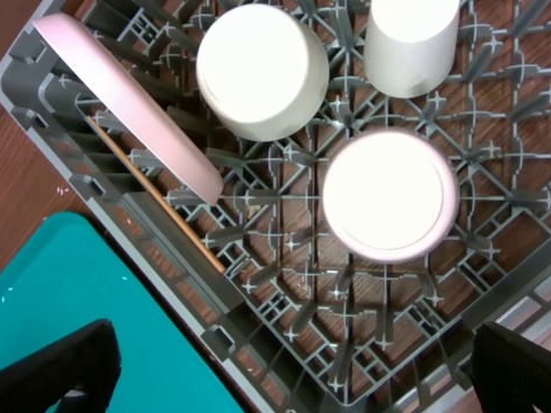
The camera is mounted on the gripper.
What's the distance from my viewpoint to the spot at pixel (x=484, y=260)? (in centimeters) Just the number.
33.9

am i right that the spot at pixel (x=264, y=368) is further from camera than the spot at pixel (x=355, y=196)
Reply YES or NO.
YES.

What distance is the spot at pixel (x=95, y=239) from the camera at? (in centimeters) Just the number.
46.8

Need depth of the spot at pixel (x=95, y=202) from the camera. (in centimeters) Just the number.
34.5

How far does the camera sit from the spot at pixel (x=498, y=31)? (in centimeters) Just the number.
32.6

distance from camera to the spot at pixel (x=494, y=43)? (in centimeters) Just the number.
26.1

